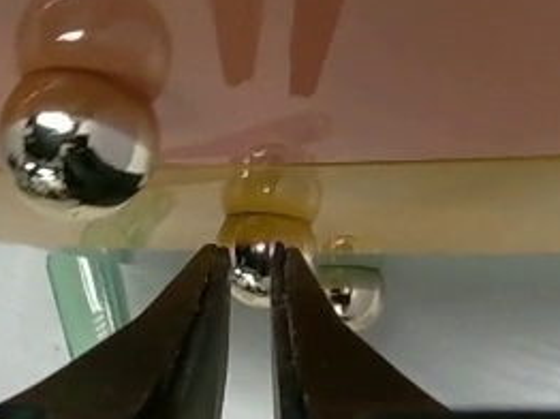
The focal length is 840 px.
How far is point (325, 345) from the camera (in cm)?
9.9
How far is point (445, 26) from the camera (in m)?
0.096
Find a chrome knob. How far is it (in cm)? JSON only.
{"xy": [78, 135], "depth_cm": 11.4}
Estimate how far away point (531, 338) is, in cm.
29.0
